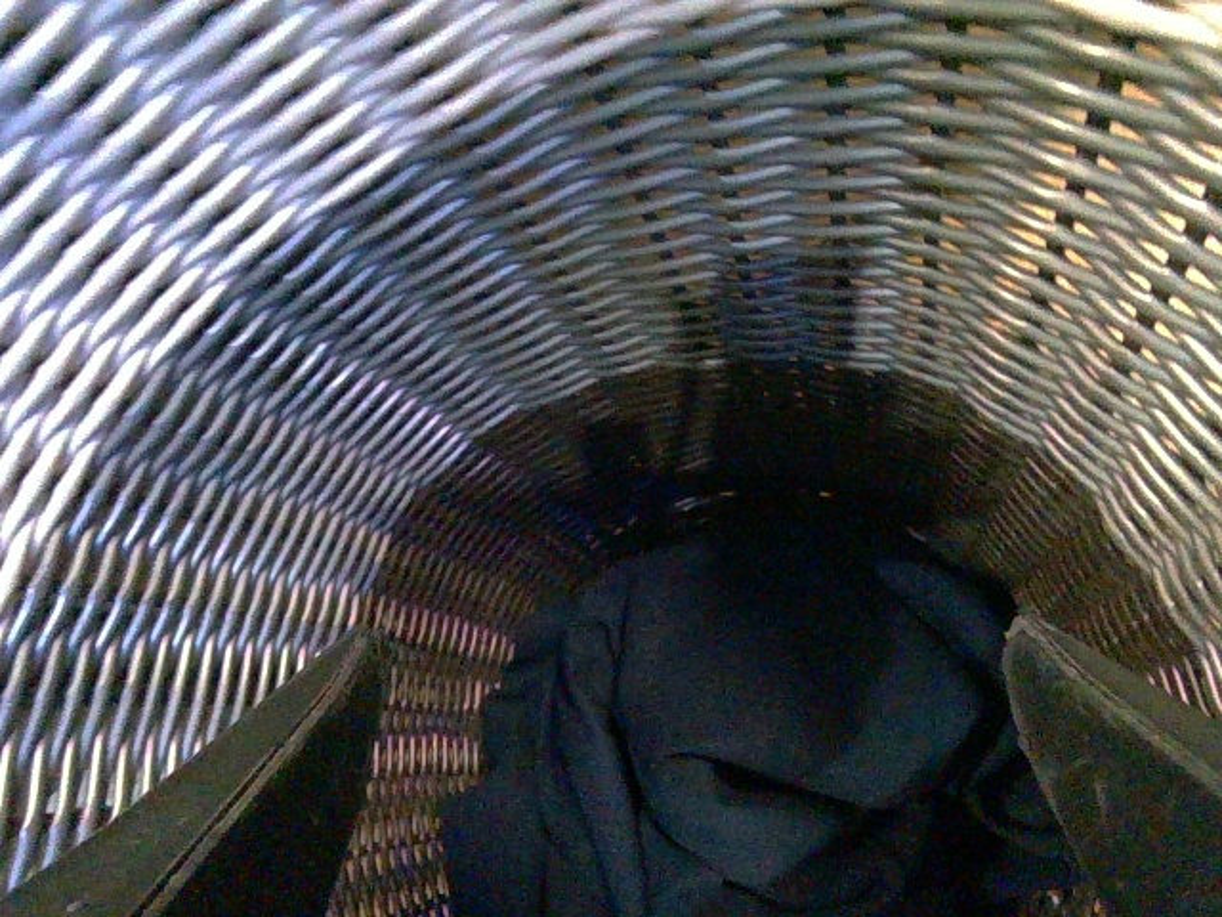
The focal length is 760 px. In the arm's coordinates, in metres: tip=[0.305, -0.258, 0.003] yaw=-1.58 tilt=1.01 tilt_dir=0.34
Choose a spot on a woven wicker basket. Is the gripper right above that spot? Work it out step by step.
Woven wicker basket: at (384, 344)
Where the gripper would land: (920, 739)
Gap right in the picture ≈ -0.143 m
Gap up in the picture ≈ 0.128 m
Picture right, in the arm's axes = (cos(yaw), sin(yaw)) = (cos(-1.58), sin(-1.58)) = (-0.009, -1.000)
Picture up, in the arm's axes = (-sin(yaw), cos(yaw)) = (1.000, -0.009)
Move = gap right × picture right + gap up × picture up = -0.143 × (-0.009, -1.000) + 0.128 × (1.000, -0.009) = (0.129, 0.142) m
New position = tip + move = (0.305, -0.258) + (0.129, 0.142) = (0.434, -0.116) m
Length of the move = √(0.129² + 0.142²) = 0.192 m
Lined up (within 0.02 m)? 0.192 ≥ 0.02, so no
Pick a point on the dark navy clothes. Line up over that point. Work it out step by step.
Dark navy clothes: at (745, 746)
Where the gripper would land: (920, 739)
Gap right in the picture ≈ -0.060 m
Gap up in the picture ≈ -0.004 m
Picture right, in the arm's axes = (cos(yaw), sin(yaw)) = (cos(-1.58), sin(-1.58)) = (-0.009, -1.000)
Picture up, in the arm's axes = (-sin(yaw), cos(yaw)) = (1.000, -0.009)
Move = gap right × picture right + gap up × picture up = -0.060 × (-0.009, -1.000) + (-0.004) × (1.000, -0.009) = (-0.003, 0.060) m
New position = tip + move = (0.305, -0.258) + (-0.003, 0.060) = (0.302, -0.198) m
Length of the move = √((-0.003)² + 0.060²) = 0.060 m
Lined up already (within 0.02 m)? 0.060 ≥ 0.02, so no
